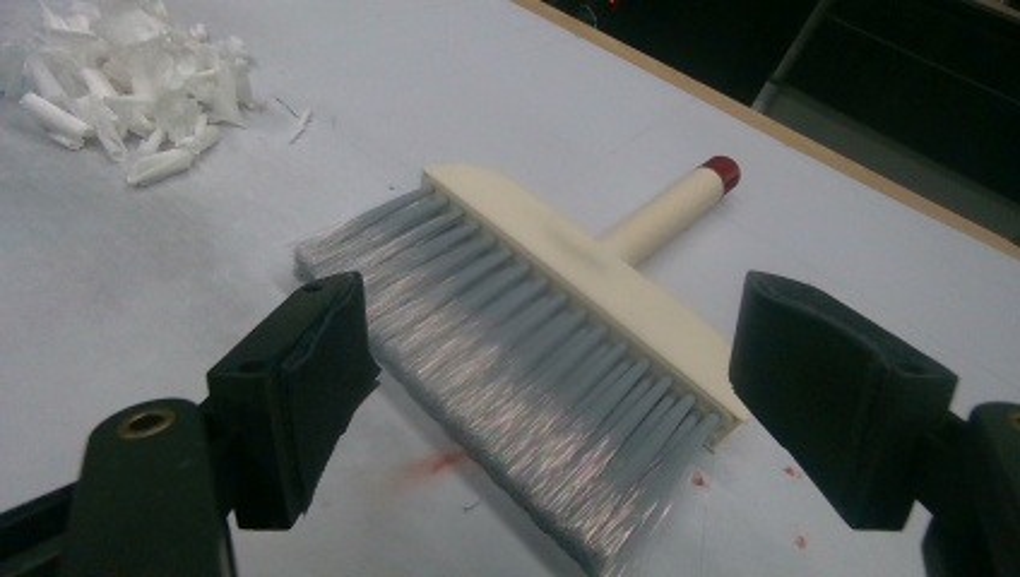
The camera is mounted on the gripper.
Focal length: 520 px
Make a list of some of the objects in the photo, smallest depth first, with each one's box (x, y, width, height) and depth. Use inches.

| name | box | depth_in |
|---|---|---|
| white plastic piece | [423, 163, 328, 279] | 7.7 |
| white plastic piece | [19, 91, 75, 51] | 8.3 |
| white plastic piece | [125, 149, 70, 36] | 8.4 |
| white plastic piece | [24, 55, 46, 53] | 8.5 |
| white plastic piece | [75, 94, 52, 69] | 8.7 |
| white plastic piece | [79, 67, 39, 32] | 8.7 |
| white plastic piece | [137, 127, 29, 29] | 8.8 |
| white plastic piece | [154, 91, 48, 53] | 9.1 |
| white plastic piece | [209, 60, 34, 67] | 9.7 |
| white plastic piece | [231, 58, 31, 53] | 9.9 |
| white plastic piece | [601, 168, 123, 96] | 9.9 |

